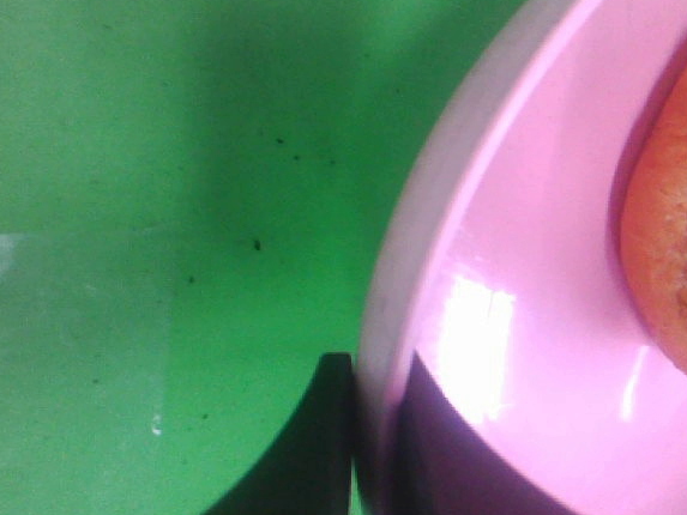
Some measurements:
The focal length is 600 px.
Give the 3D distance separating the shallow pink plate at <535, 213> and the spot at pixel <380, 79>. I need it in inches.
=> 2.8 in
Give the 3D distance separating the spot at pixel <62, 500> and the spot at pixel <425, 395>. I need it in inches.
=> 5.3 in
Give the 3D distance separating the spot at pixel <480, 355> and the spot at pixel <130, 413>. I need it in inches.
=> 4.2 in
Give the 3D distance separating the spot at pixel <112, 403> and the spot at pixel <664, 205>. I need it in inches.
=> 6.1 in
Compute the depth of the shallow pink plate at <535, 213> in camera coordinates. I need it in inches.
=> 5.2 in
Would you say the spot at pixel <62, 500> or the spot at pixel <664, 205> is farther from the camera?
=> the spot at pixel <62, 500>
Which one is less deep in the scene, the spot at pixel <130, 413> or the spot at pixel <480, 355>?
=> the spot at pixel <480, 355>
Can you see whether the spot at pixel <425, 395> or the spot at pixel <112, 403> is farther from the camera?
=> the spot at pixel <112, 403>
